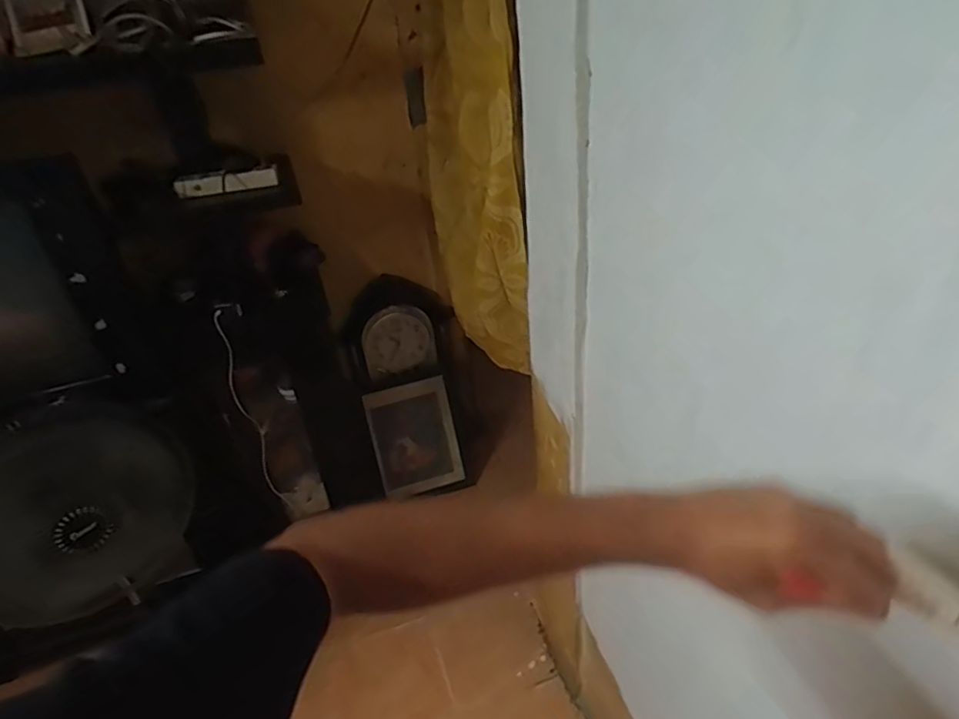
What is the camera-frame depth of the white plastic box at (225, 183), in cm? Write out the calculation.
Opposite edges: (174, 190), (277, 175)
Real span parallel to the image plane ≈ 23.7 cm
Span in pixels = √((277 − 174)² + (190 − 175)²) = 104 px
Focal length ≈ 600 px
Depth = focal length × real span ÷ span in pixels = 600 × 23.7 ÷ 104 = 136.7 cm
